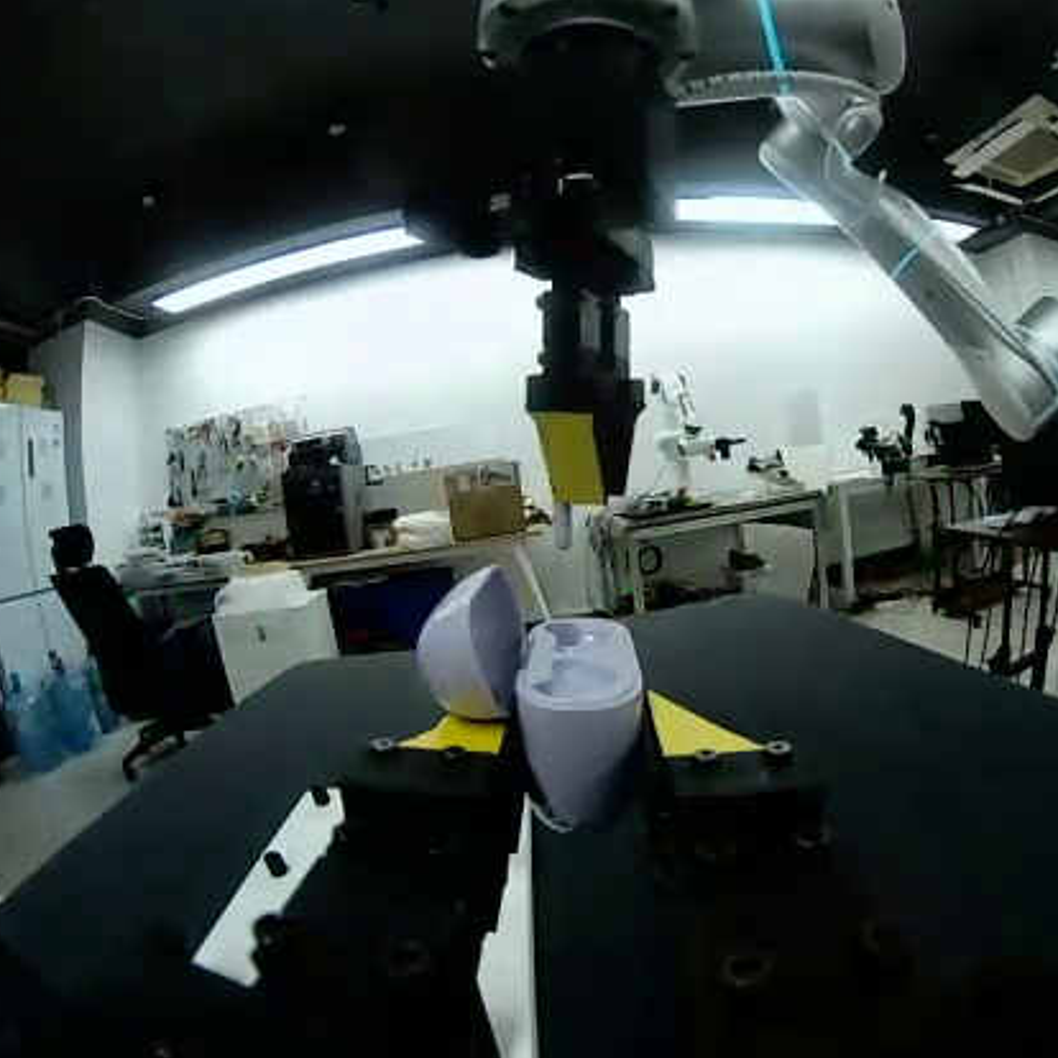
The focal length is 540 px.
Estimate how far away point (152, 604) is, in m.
2.702
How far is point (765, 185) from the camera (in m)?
2.809
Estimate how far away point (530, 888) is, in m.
0.210
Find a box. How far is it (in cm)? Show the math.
Pixel: (486, 497)
Opposite edges: (447, 505), (520, 493)
Span in pixels = √((520 - 447)² + (505 - 493)²) = 74 px
Physical span ≈ 34.7 cm
Distance = focal length · physical span / span in pixels = 540 · 34.7 / 74 = 253.2 cm
